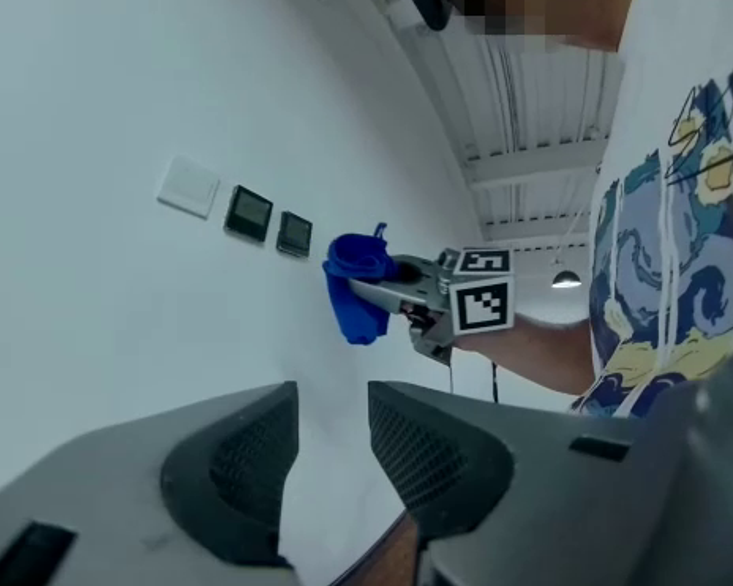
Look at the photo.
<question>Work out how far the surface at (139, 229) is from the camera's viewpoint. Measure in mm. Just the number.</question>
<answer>250</answer>
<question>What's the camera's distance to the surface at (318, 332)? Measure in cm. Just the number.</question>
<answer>57.2</answer>
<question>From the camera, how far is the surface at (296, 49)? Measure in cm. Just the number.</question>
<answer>49.2</answer>
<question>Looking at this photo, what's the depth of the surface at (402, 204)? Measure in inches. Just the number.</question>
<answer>40.6</answer>
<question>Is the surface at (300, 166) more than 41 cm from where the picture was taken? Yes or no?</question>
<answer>yes</answer>
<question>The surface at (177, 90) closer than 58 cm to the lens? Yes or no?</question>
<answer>yes</answer>
